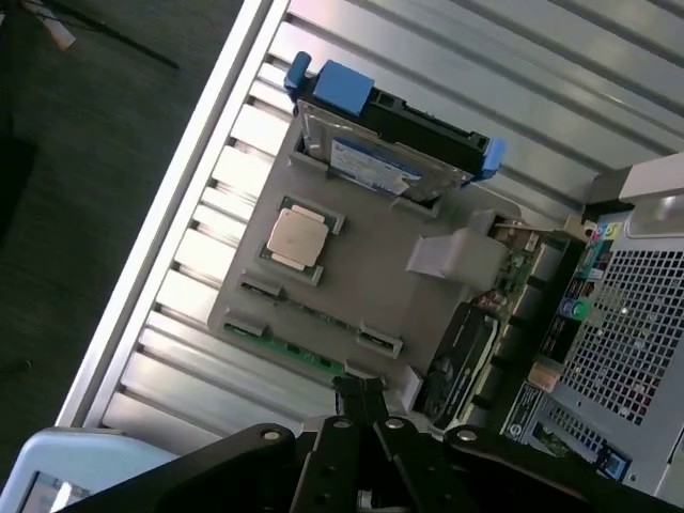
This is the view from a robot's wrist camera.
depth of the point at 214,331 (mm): 367
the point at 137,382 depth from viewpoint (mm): 371
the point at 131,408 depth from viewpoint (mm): 371
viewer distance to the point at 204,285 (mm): 371
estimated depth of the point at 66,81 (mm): 1196
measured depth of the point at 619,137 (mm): 380
